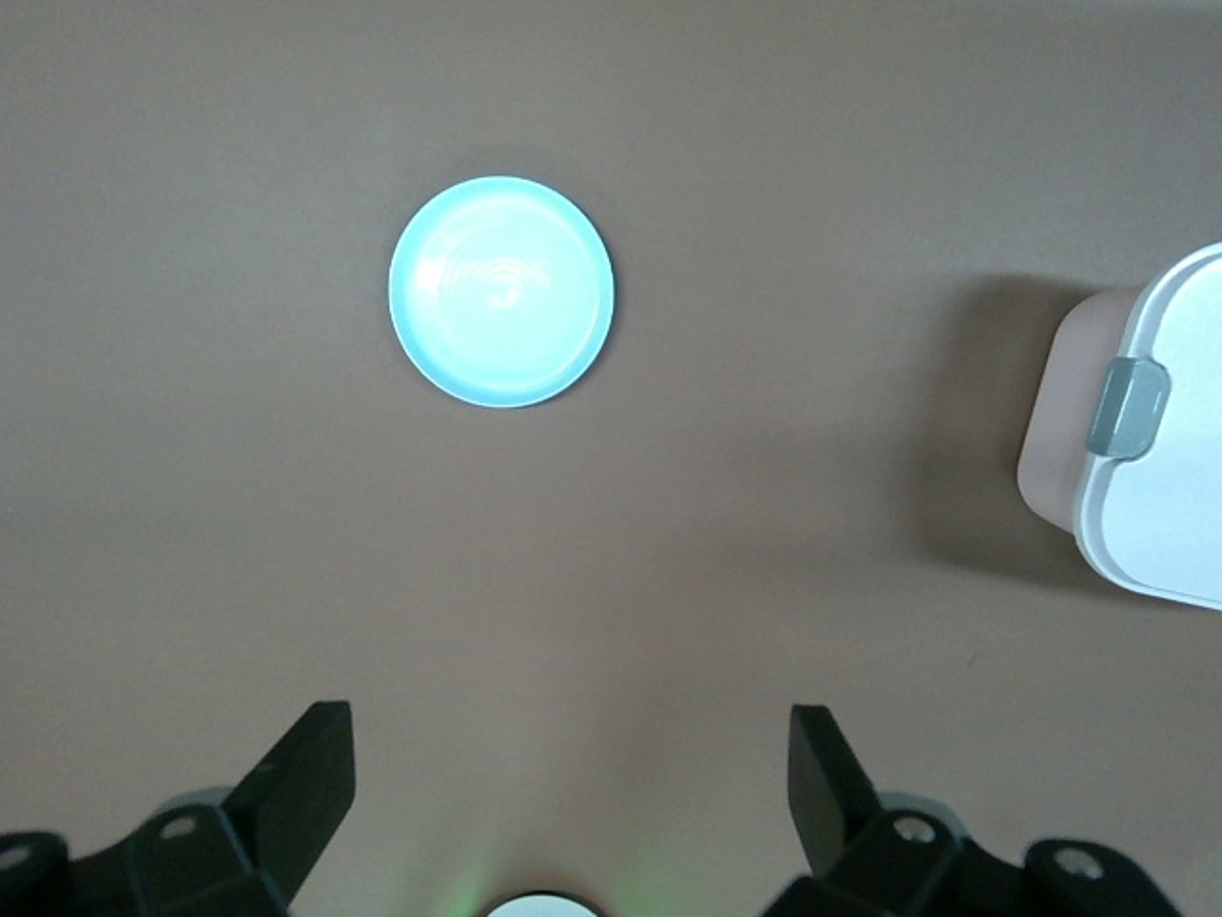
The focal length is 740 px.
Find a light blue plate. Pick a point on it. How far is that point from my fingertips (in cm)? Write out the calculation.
Where the fingertips would meet: at (570, 746), depth ≈ 16.4 cm
Light blue plate: at (503, 291), depth ≈ 61.1 cm
Ahead = object depth − fingertip depth = 61.1 − 16.4 = 44.7 cm
Right of the fingertips ≈ -8.4 cm
Down from the fingertips ≈ -20.7 cm
Distance = √(ahead² + right² + down²) = √(44.7² + (-8.4)² + (-20.7)²) = 50.0 cm
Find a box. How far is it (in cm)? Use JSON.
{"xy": [1154, 440], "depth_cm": 47.8}
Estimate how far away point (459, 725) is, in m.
0.690
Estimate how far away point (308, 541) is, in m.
0.660
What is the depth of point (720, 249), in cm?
61.2
